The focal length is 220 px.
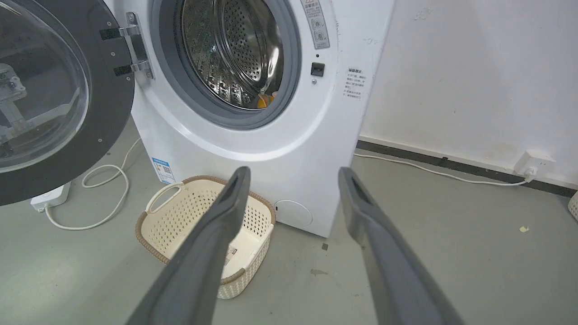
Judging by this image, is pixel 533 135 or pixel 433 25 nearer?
pixel 433 25

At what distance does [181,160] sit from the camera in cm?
65.4

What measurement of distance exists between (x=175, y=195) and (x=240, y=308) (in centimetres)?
33.2

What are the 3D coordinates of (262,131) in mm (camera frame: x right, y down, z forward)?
(-58, -69, 508)

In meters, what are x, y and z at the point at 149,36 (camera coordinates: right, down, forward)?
(-0.301, -0.271, 0.466)

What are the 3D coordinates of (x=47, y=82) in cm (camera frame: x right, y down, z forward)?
(-39.2, -12.8, 33.6)

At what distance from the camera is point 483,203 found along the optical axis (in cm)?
79.0

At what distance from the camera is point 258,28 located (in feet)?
2.403

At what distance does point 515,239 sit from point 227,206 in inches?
38.94

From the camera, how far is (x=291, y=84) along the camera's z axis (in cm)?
41.7

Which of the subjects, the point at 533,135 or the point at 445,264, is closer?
the point at 445,264

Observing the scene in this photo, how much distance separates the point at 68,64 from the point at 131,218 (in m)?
0.502

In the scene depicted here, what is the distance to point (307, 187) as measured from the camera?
0.535 metres

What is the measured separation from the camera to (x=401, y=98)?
83.7 centimetres

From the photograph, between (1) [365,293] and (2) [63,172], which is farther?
(1) [365,293]

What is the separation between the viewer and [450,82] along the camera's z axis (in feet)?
2.466

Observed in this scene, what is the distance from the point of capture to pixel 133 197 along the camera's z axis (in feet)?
2.487

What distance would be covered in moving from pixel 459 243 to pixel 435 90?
0.524m

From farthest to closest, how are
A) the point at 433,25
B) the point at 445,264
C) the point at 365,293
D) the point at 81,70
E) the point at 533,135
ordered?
the point at 533,135 > the point at 433,25 > the point at 445,264 > the point at 365,293 > the point at 81,70

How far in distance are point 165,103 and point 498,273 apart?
1.024 meters

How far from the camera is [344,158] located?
1.475 feet

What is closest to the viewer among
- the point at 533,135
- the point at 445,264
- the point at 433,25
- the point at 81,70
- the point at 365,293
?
the point at 81,70

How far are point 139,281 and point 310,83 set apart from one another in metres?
0.629
